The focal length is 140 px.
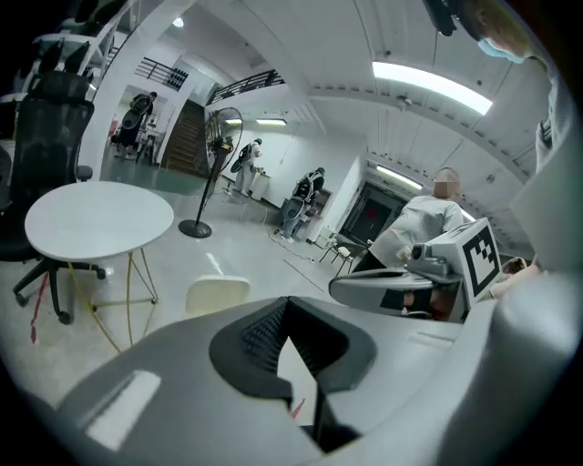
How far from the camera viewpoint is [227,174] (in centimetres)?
522.2

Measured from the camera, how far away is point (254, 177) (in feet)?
12.65

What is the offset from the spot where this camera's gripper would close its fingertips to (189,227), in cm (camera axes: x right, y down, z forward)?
(-120.5, -8.5, 134.9)

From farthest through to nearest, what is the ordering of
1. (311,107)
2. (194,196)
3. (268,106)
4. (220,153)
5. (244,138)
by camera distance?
(244,138)
(268,106)
(311,107)
(194,196)
(220,153)

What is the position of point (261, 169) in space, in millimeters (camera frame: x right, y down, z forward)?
(-765, -1754, 3713)

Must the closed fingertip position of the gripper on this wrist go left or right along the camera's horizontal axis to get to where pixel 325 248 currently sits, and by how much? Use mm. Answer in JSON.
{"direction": "right", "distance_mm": 950}

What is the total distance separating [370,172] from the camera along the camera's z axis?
4.33m

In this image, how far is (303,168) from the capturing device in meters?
3.40

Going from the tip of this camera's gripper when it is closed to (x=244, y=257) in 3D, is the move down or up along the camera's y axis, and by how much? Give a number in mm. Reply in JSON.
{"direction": "down", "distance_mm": 263}

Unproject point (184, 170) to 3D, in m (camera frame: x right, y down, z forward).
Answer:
(-2.671, -1.545, 2.864)

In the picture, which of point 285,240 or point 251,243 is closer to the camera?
point 251,243

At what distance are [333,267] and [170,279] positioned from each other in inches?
101.31

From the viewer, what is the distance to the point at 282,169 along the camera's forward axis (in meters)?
3.73

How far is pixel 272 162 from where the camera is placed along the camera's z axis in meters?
3.92

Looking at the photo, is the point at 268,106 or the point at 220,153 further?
the point at 268,106

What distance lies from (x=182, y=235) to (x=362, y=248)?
8.296ft

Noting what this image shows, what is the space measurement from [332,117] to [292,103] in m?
1.03

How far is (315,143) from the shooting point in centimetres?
324.4

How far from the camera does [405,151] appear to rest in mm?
2231

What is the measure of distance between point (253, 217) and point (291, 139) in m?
2.69

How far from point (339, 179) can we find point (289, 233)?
1.71m

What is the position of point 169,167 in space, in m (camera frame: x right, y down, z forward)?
(-2.846, -1.509, 2.511)

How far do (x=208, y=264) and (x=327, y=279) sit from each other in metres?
1.65

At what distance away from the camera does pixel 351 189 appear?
372.9 cm

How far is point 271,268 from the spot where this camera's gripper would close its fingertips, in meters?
1.58

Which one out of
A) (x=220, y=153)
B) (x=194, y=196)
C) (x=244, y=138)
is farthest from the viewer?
(x=244, y=138)
